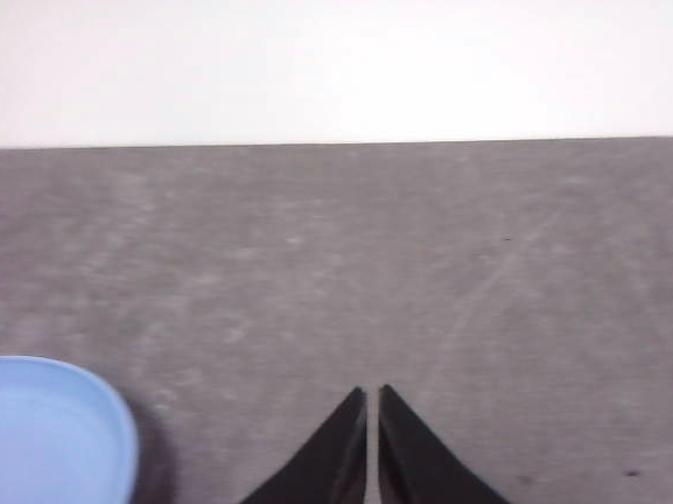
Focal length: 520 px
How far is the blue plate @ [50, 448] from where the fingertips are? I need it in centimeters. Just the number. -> 22.3
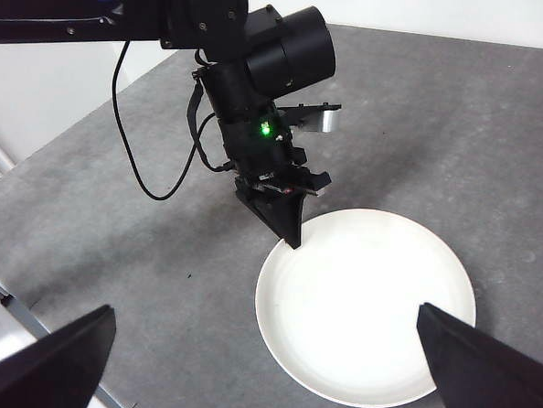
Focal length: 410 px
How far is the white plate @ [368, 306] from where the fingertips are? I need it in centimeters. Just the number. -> 33.1
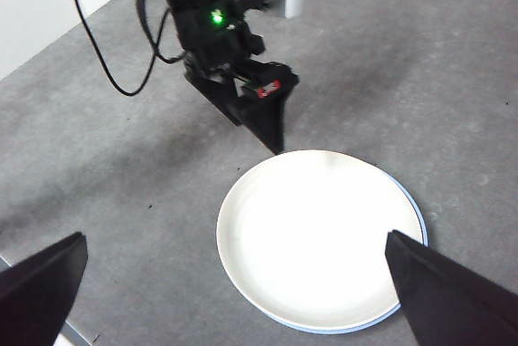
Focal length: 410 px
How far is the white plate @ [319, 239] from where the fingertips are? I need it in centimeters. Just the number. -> 32.8
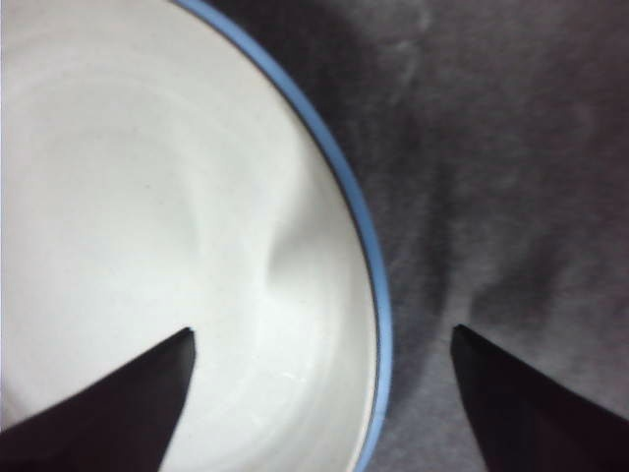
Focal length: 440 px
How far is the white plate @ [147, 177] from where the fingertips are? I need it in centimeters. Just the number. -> 8.6
